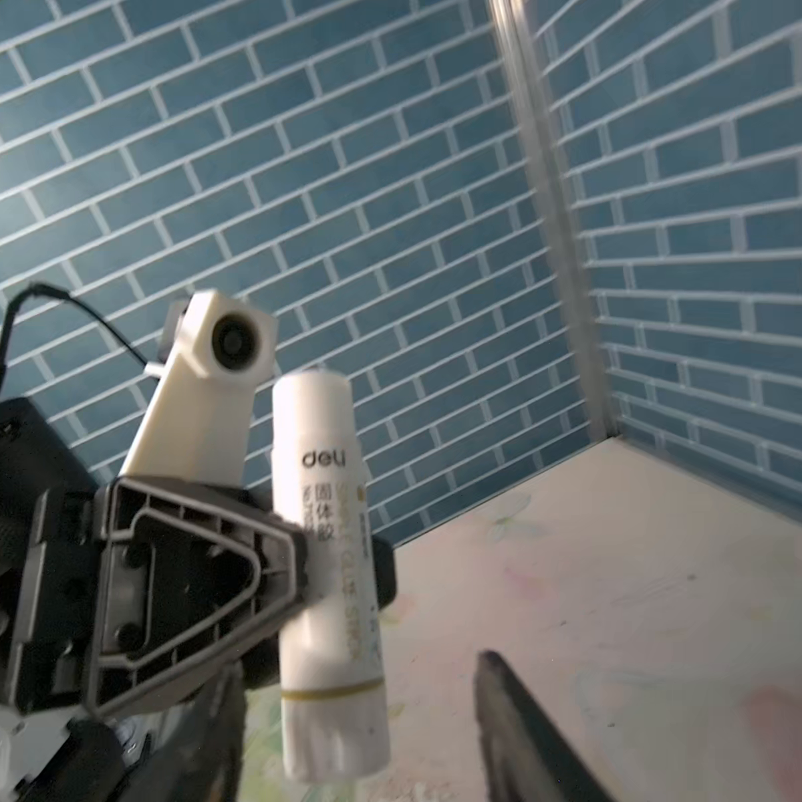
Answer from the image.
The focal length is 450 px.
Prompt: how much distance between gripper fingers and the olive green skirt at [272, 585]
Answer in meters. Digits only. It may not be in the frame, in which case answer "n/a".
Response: n/a

Prompt: Would a 0.009 meters advance of the TCP along its approach vector fall short of the glue stick at [323, 557]? Return a boolean. It may not be in the frame, in which case answer "n/a".
Response: true

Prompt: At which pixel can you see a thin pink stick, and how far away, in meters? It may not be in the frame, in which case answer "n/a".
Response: n/a

